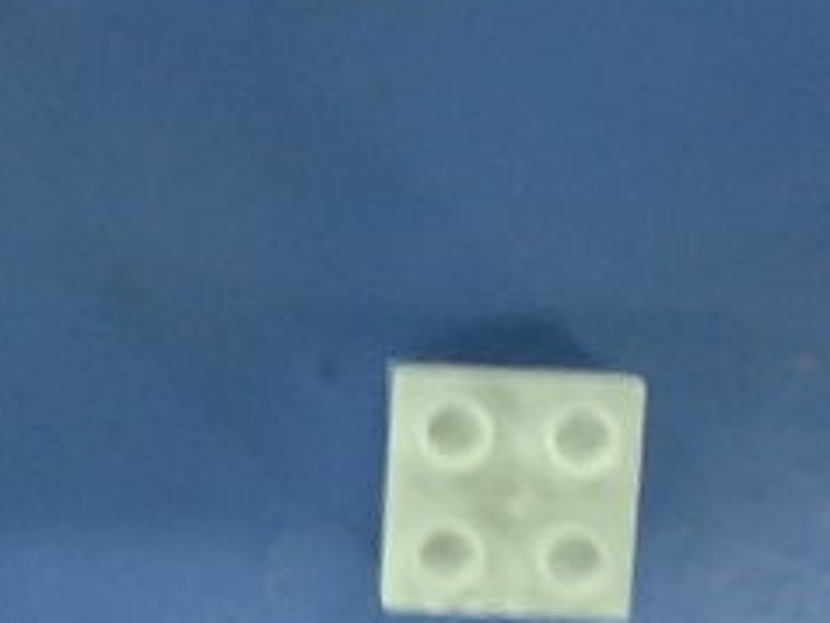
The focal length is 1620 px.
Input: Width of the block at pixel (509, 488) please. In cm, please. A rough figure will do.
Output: 3 centimeters.
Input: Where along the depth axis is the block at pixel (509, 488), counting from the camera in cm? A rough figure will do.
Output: 20 centimeters.
